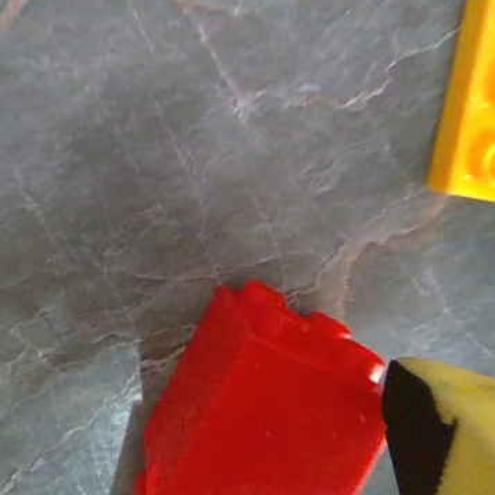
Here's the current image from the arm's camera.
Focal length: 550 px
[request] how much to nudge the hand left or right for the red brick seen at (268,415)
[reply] Maybe 0.016 m to the right.
